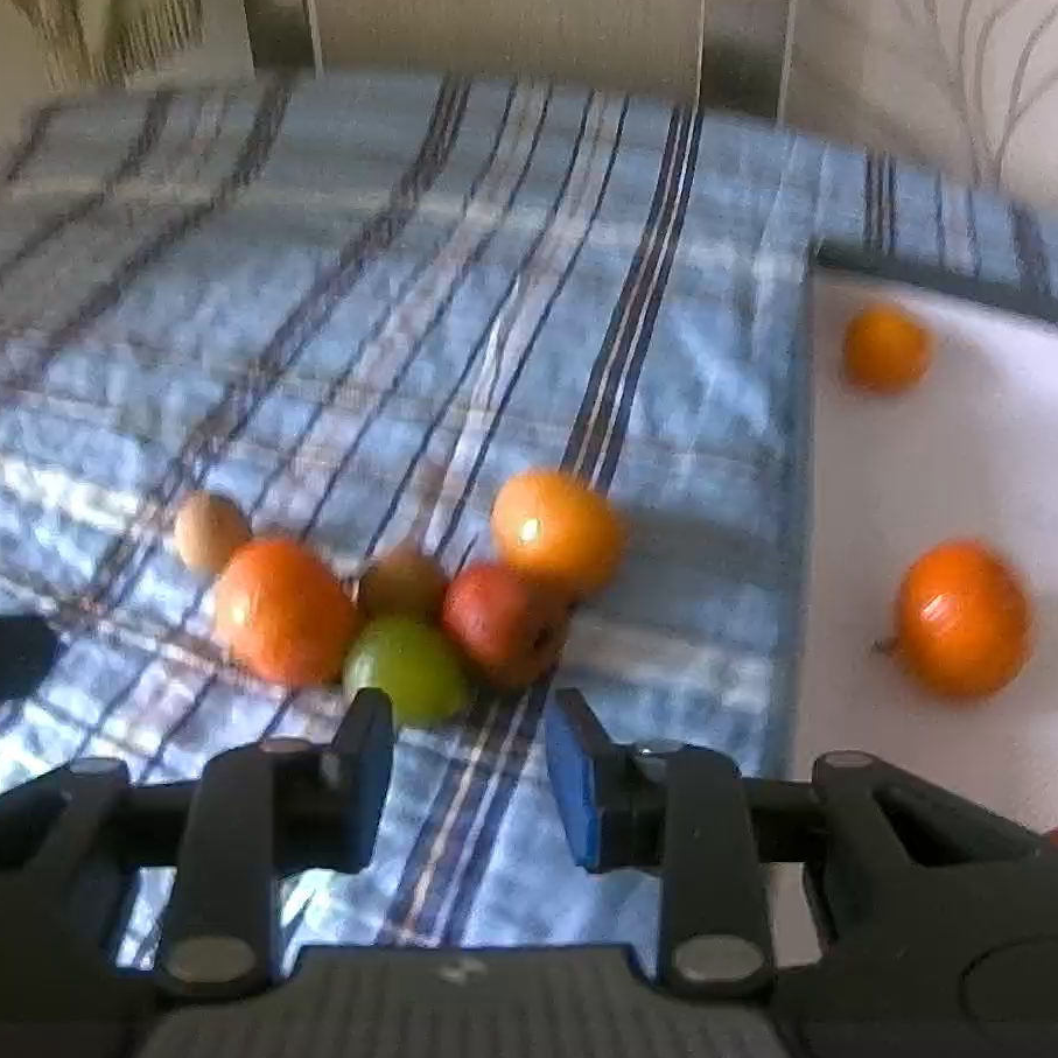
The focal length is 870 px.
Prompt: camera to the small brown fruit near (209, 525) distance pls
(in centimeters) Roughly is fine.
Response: The depth of the small brown fruit near (209, 525) is 24 centimeters.

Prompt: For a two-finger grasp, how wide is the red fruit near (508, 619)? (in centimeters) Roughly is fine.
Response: Side to side, the width of the red fruit near (508, 619) is about 3 centimeters.

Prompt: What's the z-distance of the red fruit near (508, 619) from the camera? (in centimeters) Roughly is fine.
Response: The depth of the red fruit near (508, 619) is 21 centimeters.

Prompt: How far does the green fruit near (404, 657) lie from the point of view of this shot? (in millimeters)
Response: The range from the camera to the green fruit near (404, 657) is 199 millimeters.

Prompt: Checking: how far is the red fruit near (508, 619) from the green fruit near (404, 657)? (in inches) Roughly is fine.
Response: The distance from the red fruit near (508, 619) to the green fruit near (404, 657) is 1 inch.

